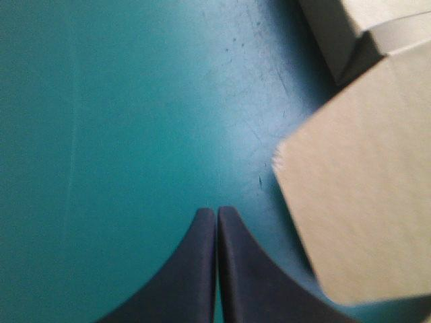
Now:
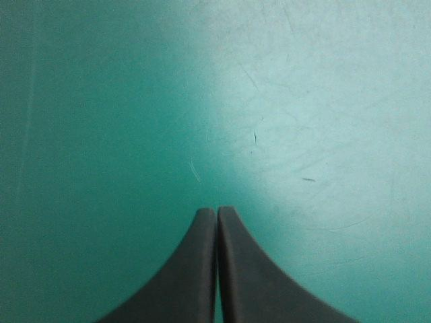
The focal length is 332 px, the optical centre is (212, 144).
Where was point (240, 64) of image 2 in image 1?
[244, 121]
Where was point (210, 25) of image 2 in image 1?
[218, 90]
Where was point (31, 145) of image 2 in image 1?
[73, 194]
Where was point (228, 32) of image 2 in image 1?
[233, 95]
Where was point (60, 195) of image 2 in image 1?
[97, 236]
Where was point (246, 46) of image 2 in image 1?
[248, 105]
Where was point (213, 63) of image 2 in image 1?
[222, 121]
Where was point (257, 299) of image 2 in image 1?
on the gripper
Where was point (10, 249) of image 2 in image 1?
[56, 284]
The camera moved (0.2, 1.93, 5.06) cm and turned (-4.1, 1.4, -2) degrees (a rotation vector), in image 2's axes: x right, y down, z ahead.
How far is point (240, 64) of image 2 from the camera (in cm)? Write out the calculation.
Same point in image 1: (244, 121)
Lens distortion: small
Corrected for the turn = (244, 121) rotated by (4.1, -1.4, 2) degrees = (237, 98)
Parallax in y = 98 - 64 = 34 px
Pixels from centre = 98 - 144 = -46 px
Depth = (focal length · move down - pixels from centre · move ahead) / parallax = (332 · 1.93 - (-46) · 5.06) / 34 = (640.76 - (-232.76)) / 34 = 873.52 / 34 = 25.7 cm
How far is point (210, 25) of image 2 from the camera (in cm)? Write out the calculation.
Same point in image 1: (218, 90)
Lens distortion: small
Corrected for the turn = (218, 90) rotated by (4.1, -1.4, 2) degrees = (212, 65)
Parallax in y = 65 - 25 = 40 px
Pixels from centre = 65 - 144 = -79 px
Depth = (focal length · move down - pixels from centre · move ahead) / parallax = (332 · 1.93 - (-79) · 5.06) / 40 = (640.76 - (-399.74)) / 40 = 1040.5 / 40 = 26.0 cm
